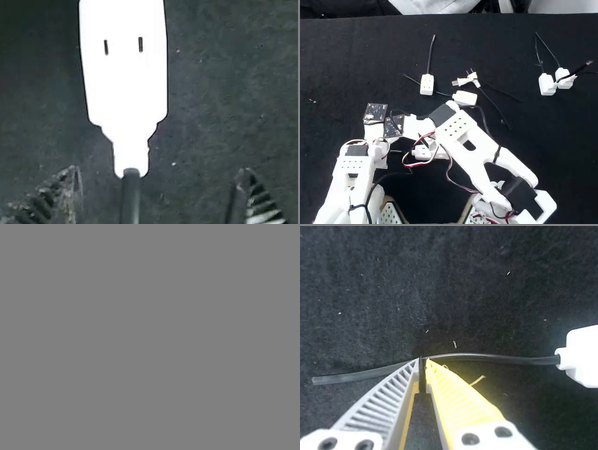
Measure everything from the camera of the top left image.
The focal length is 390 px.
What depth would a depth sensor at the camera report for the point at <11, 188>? 17.9cm
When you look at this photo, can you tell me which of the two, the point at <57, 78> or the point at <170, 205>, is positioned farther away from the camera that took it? The point at <170, 205>
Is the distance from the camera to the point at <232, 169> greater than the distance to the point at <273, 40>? Yes
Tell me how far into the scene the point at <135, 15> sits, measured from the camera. 13.4cm
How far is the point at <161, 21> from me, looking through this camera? 13.6cm
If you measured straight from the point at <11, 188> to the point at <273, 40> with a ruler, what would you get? 13.0cm
